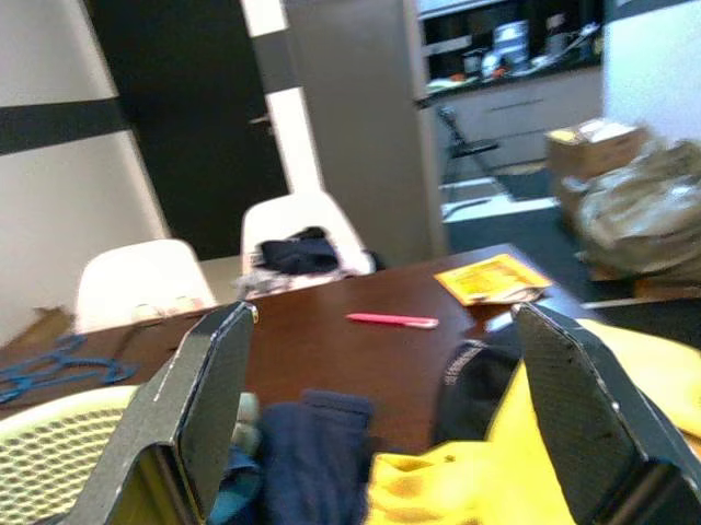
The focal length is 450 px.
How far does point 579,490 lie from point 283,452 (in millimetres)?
300

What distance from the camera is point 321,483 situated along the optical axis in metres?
0.334

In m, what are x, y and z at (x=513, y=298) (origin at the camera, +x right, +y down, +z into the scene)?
(0.211, 0.047, 0.598)

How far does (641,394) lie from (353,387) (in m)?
0.446

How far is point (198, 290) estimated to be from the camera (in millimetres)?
969

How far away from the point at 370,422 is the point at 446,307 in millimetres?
230

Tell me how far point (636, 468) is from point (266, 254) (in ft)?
3.626

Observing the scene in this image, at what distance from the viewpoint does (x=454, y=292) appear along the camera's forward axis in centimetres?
65.0

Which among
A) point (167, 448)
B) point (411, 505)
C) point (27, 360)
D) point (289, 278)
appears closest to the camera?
point (167, 448)

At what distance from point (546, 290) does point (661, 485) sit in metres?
0.576

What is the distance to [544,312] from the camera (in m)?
0.100

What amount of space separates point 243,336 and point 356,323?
0.535 meters

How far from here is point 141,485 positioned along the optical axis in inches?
2.56

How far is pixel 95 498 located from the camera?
0.061 metres

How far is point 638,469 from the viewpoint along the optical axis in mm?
66

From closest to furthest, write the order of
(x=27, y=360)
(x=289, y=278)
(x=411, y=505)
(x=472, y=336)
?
(x=411, y=505) < (x=472, y=336) < (x=27, y=360) < (x=289, y=278)

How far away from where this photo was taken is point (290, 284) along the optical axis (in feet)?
3.550

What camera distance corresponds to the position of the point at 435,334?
56.7 centimetres

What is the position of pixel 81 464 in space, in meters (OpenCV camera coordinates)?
(-0.240, 0.177, 0.394)

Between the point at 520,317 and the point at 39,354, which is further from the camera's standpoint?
the point at 39,354

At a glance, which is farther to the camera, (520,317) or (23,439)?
(23,439)

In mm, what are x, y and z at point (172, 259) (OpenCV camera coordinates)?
(-384, -6, 948)

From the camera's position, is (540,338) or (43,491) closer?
(540,338)
